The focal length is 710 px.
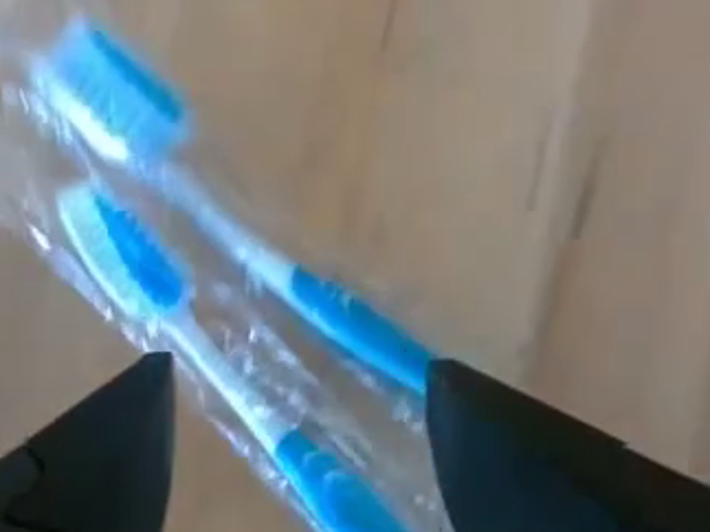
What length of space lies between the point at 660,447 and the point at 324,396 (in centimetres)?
9.2

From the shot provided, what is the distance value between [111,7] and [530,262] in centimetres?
12.2

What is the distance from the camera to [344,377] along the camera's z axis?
0.17m

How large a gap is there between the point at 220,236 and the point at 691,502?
11.7cm

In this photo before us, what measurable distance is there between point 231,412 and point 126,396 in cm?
7.9

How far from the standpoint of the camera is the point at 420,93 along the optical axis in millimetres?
186

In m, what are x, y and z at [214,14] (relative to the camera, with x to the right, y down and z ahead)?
(-0.034, -0.061, 0.169)

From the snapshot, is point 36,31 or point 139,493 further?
point 36,31

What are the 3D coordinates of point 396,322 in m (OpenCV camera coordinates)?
(0.009, 0.014, 0.178)

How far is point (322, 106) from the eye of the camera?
0.580 ft

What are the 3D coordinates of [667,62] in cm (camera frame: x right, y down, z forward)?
(8.4, -5.6, 21.1)

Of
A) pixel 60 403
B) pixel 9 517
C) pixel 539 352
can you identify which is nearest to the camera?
pixel 9 517

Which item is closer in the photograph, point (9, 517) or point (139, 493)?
point (9, 517)

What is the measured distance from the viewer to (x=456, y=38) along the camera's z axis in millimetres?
190

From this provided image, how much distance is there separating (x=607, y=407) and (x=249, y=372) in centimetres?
9.5

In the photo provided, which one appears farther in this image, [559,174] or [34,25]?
[559,174]

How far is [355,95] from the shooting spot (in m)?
0.18

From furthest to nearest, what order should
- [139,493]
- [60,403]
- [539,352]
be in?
1. [539,352]
2. [60,403]
3. [139,493]

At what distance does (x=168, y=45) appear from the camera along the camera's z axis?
165 millimetres

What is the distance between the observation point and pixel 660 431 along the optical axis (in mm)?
201

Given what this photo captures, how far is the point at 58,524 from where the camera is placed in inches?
2.23

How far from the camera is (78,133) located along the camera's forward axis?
15.6cm

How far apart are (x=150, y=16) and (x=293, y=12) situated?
35mm
